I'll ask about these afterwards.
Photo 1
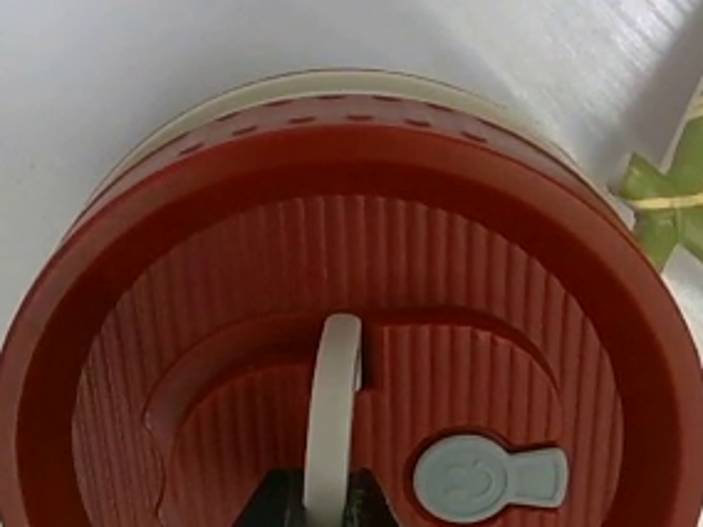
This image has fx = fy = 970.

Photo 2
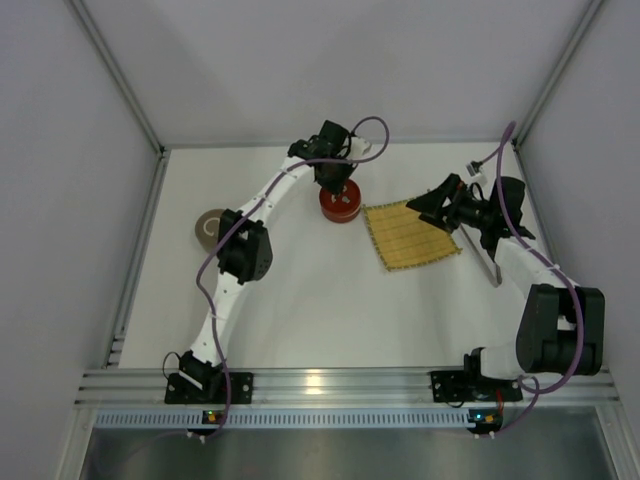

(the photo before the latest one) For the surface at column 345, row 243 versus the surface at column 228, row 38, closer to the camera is the surface at column 345, row 243.
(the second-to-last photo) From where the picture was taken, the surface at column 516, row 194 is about 0.14 m away.
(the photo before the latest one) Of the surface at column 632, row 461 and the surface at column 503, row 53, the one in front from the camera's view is the surface at column 632, row 461.
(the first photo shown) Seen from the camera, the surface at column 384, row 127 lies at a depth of 0.13 m.
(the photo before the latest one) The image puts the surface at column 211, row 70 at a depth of 0.21 m.
